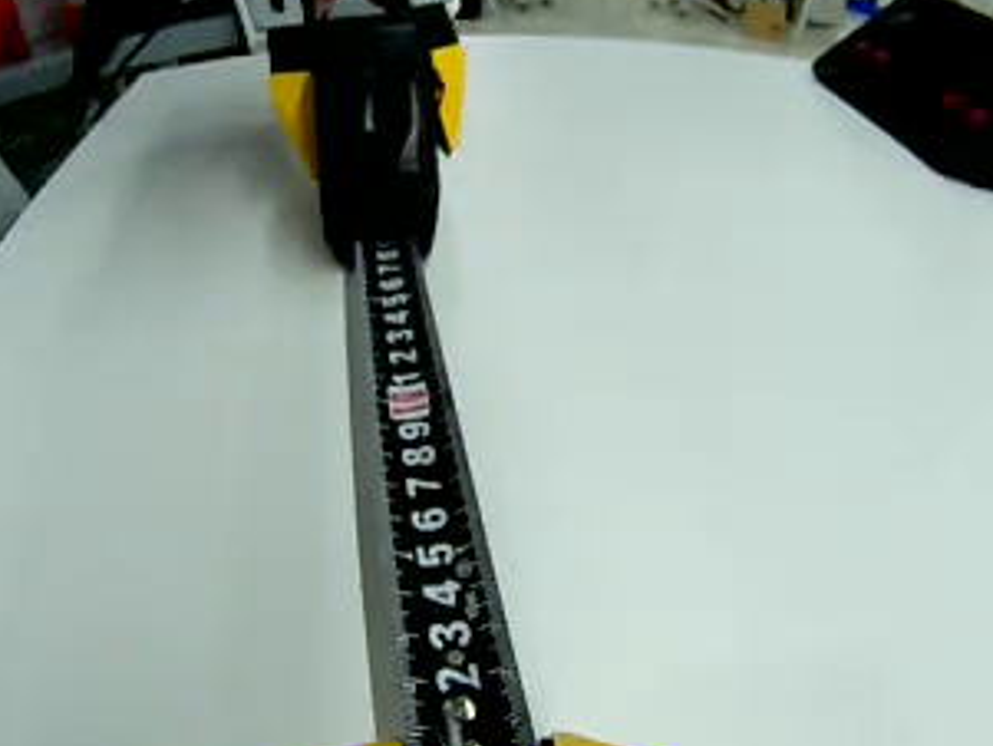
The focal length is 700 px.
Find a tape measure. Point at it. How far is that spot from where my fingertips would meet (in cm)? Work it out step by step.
Where the fingertips would meet: at (500, 710), depth ≈ 12.5 cm
Tape measure: at (450, 691), depth ≈ 12.3 cm
Ahead = object depth − fingertip depth = 12.3 − 12.5 = -0.2 cm
Right of the fingertips ≈ -1.0 cm
Down from the fingertips ≈ -0.5 cm
Straight-line distance = √(ahead² + right² + down²) = √((-0.2)² + (-1.0)² + (-0.5)²) = 1.1 cm
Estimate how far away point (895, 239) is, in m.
0.301
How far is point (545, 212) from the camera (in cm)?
30.4
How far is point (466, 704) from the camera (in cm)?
12.0
